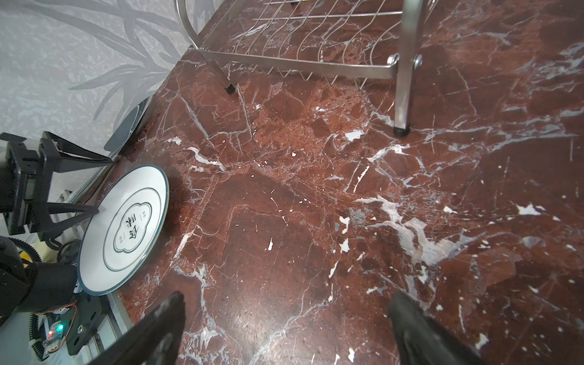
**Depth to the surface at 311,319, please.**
roughly 0.192m

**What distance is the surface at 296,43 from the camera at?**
roughly 0.374m

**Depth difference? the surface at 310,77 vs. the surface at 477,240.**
roughly 0.157m

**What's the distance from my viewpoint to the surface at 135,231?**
roughly 0.339m

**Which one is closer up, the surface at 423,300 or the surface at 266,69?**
the surface at 423,300

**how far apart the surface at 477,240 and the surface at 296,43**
roughly 0.376m

